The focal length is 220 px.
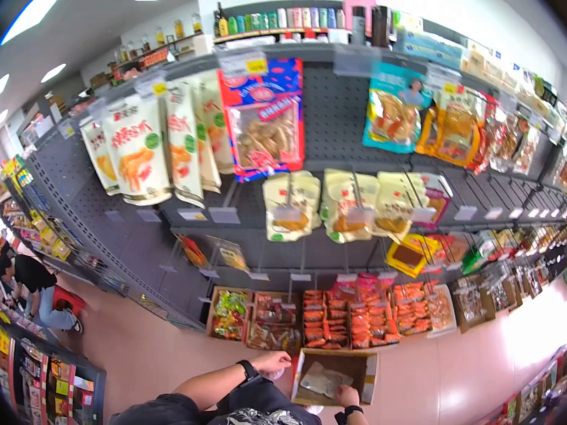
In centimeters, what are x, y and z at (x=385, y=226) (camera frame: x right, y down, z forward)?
(32.1, 4.3, 63.0)

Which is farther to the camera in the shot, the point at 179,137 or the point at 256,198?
the point at 256,198

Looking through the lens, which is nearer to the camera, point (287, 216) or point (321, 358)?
point (287, 216)

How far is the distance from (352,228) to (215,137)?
1.479 ft

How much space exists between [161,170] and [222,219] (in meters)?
0.182

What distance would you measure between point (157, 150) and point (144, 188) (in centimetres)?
9.1

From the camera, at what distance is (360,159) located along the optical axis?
57.9 cm

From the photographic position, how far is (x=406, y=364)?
42.46 inches

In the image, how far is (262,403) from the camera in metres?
0.386

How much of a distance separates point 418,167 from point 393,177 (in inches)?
4.54

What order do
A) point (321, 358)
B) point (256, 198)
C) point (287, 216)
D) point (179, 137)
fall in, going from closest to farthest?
point (179, 137)
point (287, 216)
point (256, 198)
point (321, 358)

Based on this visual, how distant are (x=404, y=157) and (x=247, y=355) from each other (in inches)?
50.70

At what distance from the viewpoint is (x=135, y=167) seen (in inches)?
15.56

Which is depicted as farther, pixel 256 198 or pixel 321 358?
pixel 321 358

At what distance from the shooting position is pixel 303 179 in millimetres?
570

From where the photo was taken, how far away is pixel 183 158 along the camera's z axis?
0.375m

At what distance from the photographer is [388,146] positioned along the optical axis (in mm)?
490

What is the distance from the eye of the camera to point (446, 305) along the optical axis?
3.919 ft

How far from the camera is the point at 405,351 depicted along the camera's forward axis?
111.5 cm

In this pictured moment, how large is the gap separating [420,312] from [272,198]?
48.96 inches

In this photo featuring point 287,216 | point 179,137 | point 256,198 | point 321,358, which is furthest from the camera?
point 321,358

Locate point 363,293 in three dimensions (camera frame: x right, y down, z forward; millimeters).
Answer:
(421, 423, 1032)

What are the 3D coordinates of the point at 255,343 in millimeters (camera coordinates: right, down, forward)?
(-170, 794, 1144)
